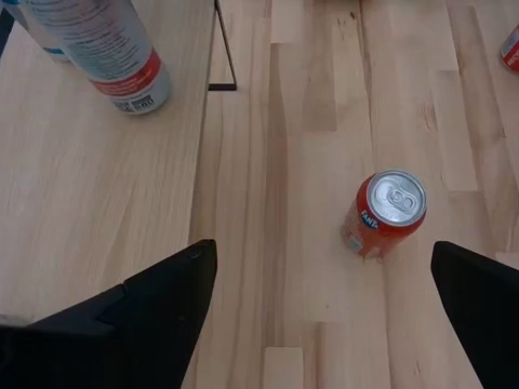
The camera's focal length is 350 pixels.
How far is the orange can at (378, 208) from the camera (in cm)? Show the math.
True size ≈ 6.1 cm
Opposite edges: (359, 189), (407, 237)
Apparent size = √((407 − 359)² + (237 − 189)²) = 68 px
Distance from the camera = focal length × true size ÷ apparent size = 350 × 6.1 ÷ 68 = 31.4 cm
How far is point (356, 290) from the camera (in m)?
0.403
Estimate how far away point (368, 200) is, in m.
0.313
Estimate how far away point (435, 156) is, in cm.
46.4
